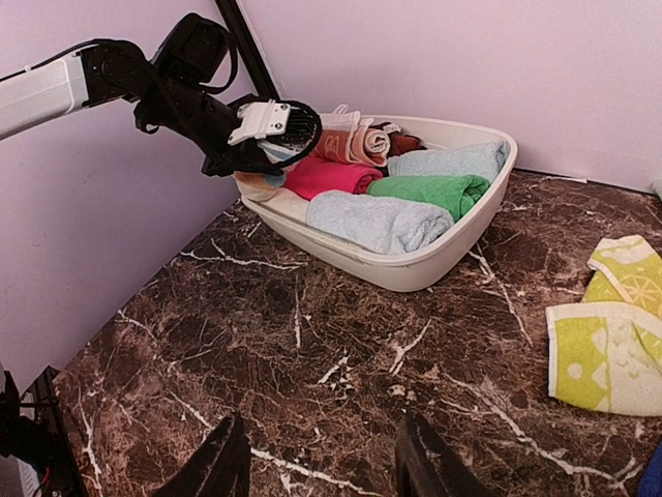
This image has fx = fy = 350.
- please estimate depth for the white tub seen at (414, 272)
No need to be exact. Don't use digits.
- three hundred thirty-four millimetres
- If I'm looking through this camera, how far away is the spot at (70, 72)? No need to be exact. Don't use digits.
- two hundred forty-eight millimetres
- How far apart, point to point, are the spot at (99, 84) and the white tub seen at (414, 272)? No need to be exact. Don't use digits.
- three hundred fifty-nine millimetres
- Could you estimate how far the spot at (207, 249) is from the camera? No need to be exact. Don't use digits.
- six hundred five millimetres
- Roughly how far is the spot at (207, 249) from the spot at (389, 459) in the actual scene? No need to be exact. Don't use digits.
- four hundred sixty-eight millimetres
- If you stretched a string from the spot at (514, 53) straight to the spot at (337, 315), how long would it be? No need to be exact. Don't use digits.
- four hundred twelve millimetres
